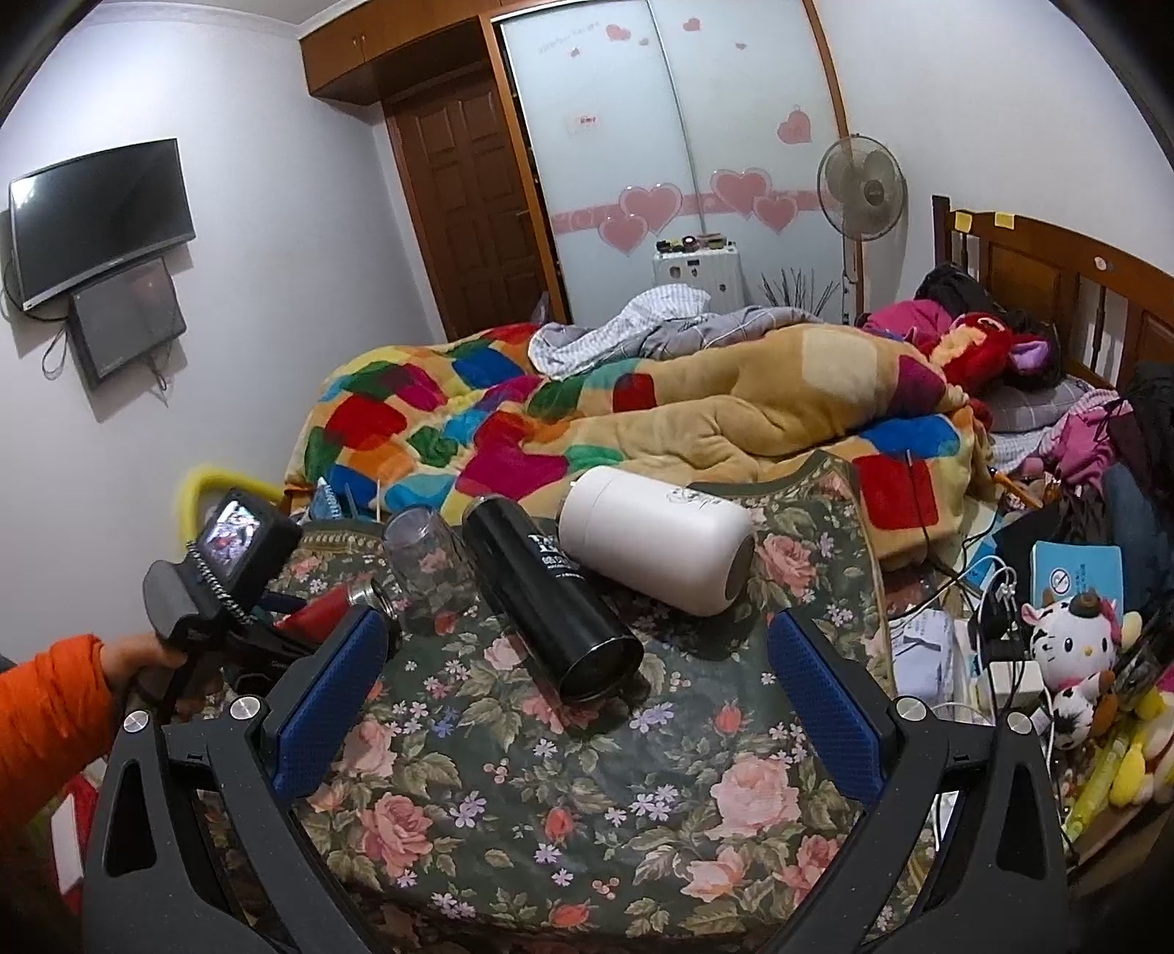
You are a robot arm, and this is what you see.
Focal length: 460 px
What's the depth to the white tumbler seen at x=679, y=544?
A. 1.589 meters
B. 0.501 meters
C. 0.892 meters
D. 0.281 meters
D

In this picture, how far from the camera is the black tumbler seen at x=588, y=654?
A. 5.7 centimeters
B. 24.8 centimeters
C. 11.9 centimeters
B

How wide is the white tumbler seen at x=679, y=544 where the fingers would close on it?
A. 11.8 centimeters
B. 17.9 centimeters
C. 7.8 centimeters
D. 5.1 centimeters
C

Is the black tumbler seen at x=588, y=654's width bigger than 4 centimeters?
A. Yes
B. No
A

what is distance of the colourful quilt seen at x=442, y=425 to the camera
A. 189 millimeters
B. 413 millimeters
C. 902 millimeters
C

